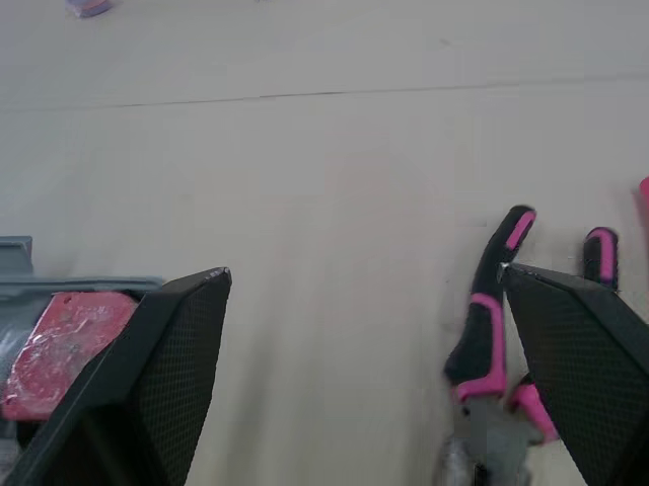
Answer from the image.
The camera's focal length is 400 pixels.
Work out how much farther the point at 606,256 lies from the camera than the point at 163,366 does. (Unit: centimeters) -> 11.2
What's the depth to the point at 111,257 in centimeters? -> 23.6
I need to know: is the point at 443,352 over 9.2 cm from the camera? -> Yes
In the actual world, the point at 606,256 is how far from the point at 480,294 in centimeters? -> 6.0
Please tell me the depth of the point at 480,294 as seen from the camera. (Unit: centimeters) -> 17.2
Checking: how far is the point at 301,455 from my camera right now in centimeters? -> 15.2
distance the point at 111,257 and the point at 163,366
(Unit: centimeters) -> 20.1
